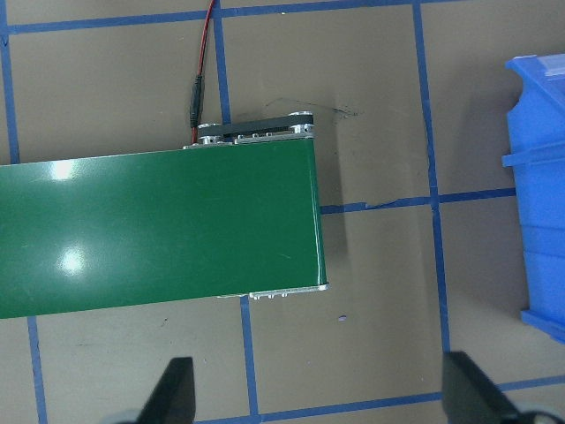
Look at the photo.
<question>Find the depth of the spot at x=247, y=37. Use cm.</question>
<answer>47.0 centimeters</answer>
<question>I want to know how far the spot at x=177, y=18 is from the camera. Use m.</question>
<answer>0.465 meters</answer>
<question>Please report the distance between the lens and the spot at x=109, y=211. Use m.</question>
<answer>0.401 meters</answer>
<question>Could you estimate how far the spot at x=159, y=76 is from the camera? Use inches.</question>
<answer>18.3 inches</answer>
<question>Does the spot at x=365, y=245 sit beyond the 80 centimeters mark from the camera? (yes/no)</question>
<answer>no</answer>
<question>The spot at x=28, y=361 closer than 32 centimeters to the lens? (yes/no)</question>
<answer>no</answer>
